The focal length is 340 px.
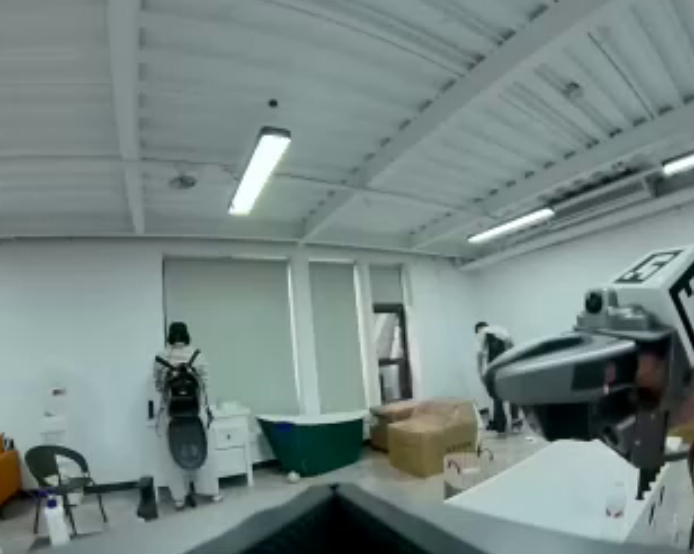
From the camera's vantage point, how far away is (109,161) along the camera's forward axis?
6.981 ft

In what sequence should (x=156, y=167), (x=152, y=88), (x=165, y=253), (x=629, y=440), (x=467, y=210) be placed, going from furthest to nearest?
(x=467, y=210) > (x=165, y=253) > (x=156, y=167) > (x=152, y=88) > (x=629, y=440)

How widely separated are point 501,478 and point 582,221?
3573mm

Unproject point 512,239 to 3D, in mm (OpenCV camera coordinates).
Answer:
(2424, -580, 4760)

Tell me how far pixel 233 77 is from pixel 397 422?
3.41 metres

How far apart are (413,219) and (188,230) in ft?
8.67

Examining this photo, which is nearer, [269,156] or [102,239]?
[269,156]

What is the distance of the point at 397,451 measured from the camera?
3.06m

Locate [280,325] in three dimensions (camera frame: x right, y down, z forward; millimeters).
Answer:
(-790, 570, 3933)

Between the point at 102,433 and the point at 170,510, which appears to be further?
the point at 102,433

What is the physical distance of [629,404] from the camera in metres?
0.21

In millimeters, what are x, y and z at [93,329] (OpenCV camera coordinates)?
(-2504, 469, 2819)

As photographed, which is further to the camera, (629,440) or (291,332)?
(291,332)

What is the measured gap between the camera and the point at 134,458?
2676 mm

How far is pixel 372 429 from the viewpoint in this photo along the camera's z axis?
373.2 cm

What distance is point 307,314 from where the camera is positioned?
405.6cm

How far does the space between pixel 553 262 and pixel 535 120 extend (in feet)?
8.77

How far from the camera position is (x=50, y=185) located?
224.8 centimetres

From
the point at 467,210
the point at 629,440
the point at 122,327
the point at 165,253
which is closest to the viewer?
the point at 629,440

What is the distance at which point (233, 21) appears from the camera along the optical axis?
4.539 feet

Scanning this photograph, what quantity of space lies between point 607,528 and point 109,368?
383.7 centimetres

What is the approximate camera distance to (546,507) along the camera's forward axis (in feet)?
3.58

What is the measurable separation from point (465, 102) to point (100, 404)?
3908 mm
